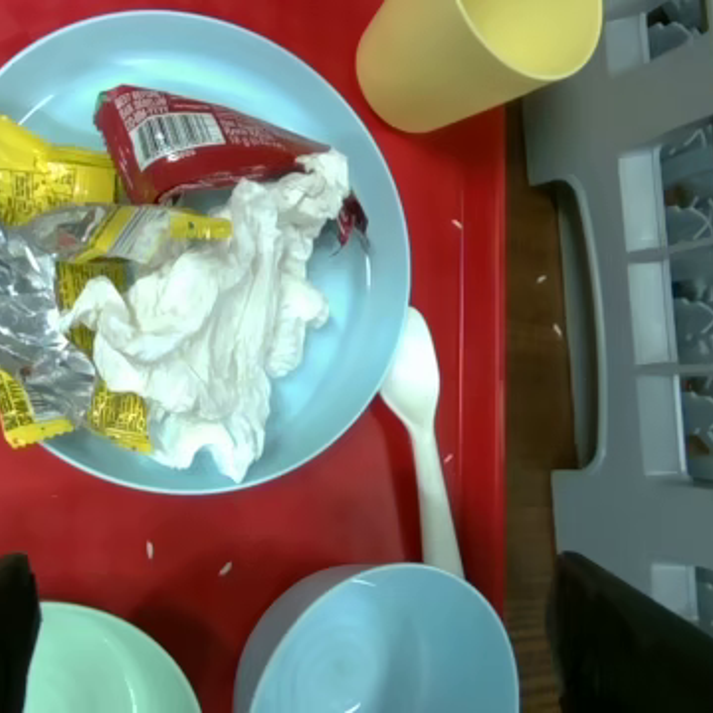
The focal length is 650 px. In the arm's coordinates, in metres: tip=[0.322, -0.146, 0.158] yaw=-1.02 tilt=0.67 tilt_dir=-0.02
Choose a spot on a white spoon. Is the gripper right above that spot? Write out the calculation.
White spoon: pixel (426, 436)
Spot straight below the gripper: (131, 488)
Gap right in the image ≈ 0.131 m
Gap up in the image ≈ 0.018 m
Image right, in the arm's axes = (cos(yaw), sin(yaw)) = (cos(-1.02), sin(-1.02)) = (0.523, -0.852)
Image up, in the arm's axes = (-sin(yaw), cos(yaw)) = (0.852, 0.523)
Move = gap right × image right + gap up × image up = 0.131 × (0.523, -0.852) + 0.018 × (0.852, 0.523) = (0.084, -0.102) m
New position = tip + move = (0.322, -0.146) + (0.084, -0.102) = (0.406, -0.248) m
Distance to move = √(0.084² + (-0.102)²) = 0.132 m
Lined up (within 0.02 m)? 0.132 ≥ 0.02, so no
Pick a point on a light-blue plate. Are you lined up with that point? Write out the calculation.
Light-blue plate: pixel (361, 298)
Spot straight below the gripper: (131, 488)
Gap right in the image ≈ 0.100 m
Gap up in the image ≈ 0.079 m
Image right, in the arm's axes = (cos(yaw), sin(yaw)) = (cos(-1.02), sin(-1.02)) = (0.523, -0.852)
Image up, in the arm's axes = (-sin(yaw), cos(yaw)) = (0.852, 0.523)
Move = gap right × image right + gap up × image up = 0.100 × (0.523, -0.852) + 0.079 × (0.852, 0.523) = (0.120, -0.044) m
New position = tip + move = (0.322, -0.146) + (0.120, -0.044) = (0.442, -0.190) m
Distance to move = √(0.120² + (-0.044)²) = 0.128 m
Lined up (within 0.02 m)? 0.128 ≥ 0.02, so no
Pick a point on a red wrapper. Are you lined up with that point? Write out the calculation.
Red wrapper: pixel (189, 139)
Spot straight below the gripper: (131, 488)
Gap right in the image ≈ 0.012 m
Gap up in the image ≈ 0.122 m
Image right, in the arm's axes = (cos(yaw), sin(yaw)) = (cos(-1.02), sin(-1.02)) = (0.523, -0.852)
Image up, in the arm's axes = (-sin(yaw), cos(yaw)) = (0.852, 0.523)
Move = gap right × image right + gap up × image up = 0.012 × (0.523, -0.852) + 0.122 × (0.852, 0.523) = (0.110, 0.054) m
New position = tip + move = (0.322, -0.146) + (0.110, 0.054) = (0.432, -0.092) m
Distance to move = √(0.110² + 0.054²) = 0.123 m
Lined up (within 0.02 m)? 0.123 ≥ 0.02, so no
